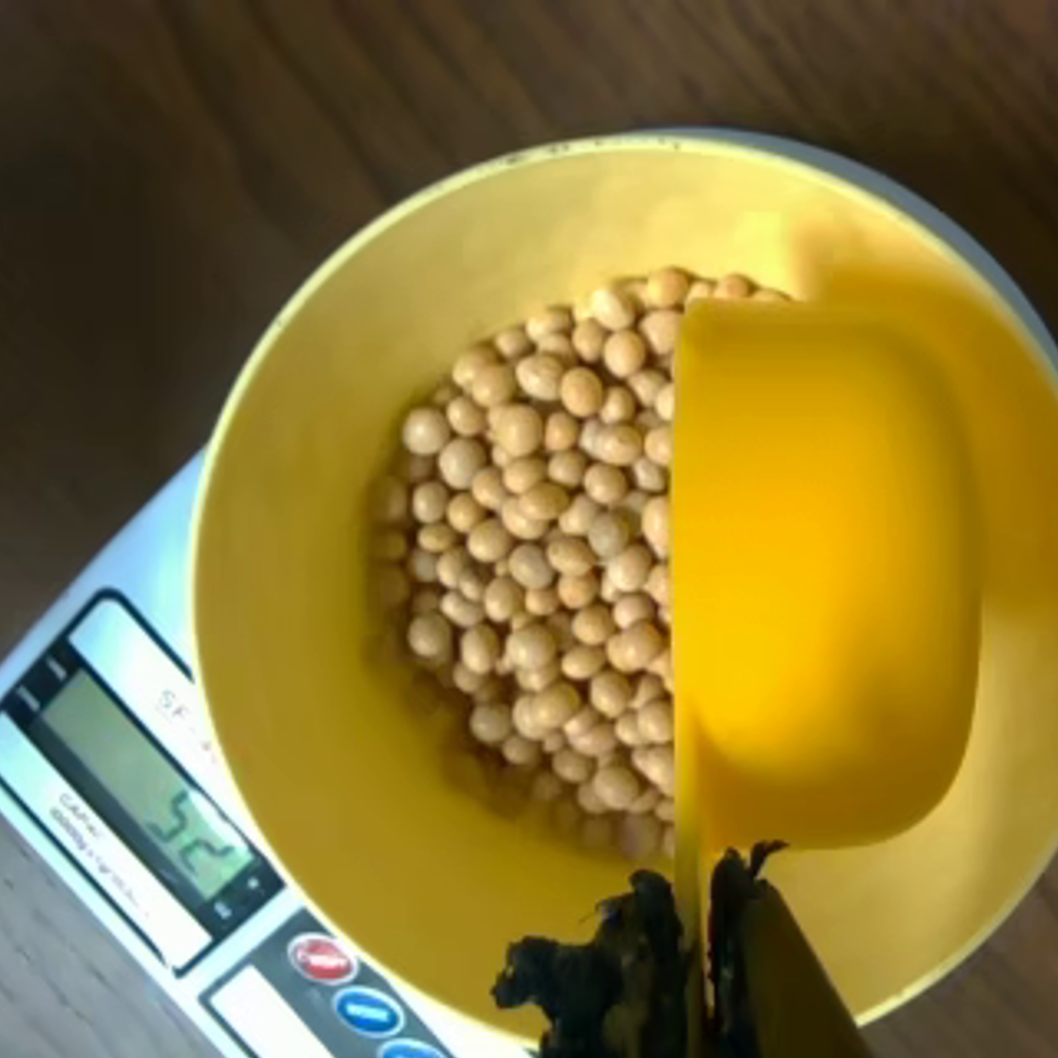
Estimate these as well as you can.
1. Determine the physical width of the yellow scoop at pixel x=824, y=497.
3.1 cm
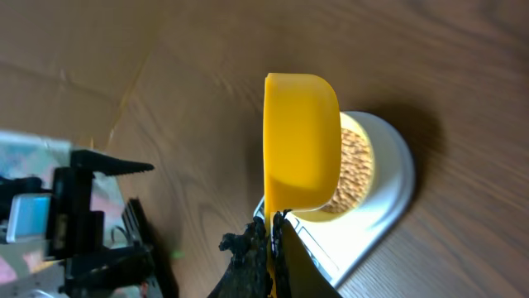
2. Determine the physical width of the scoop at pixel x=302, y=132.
3.0 cm
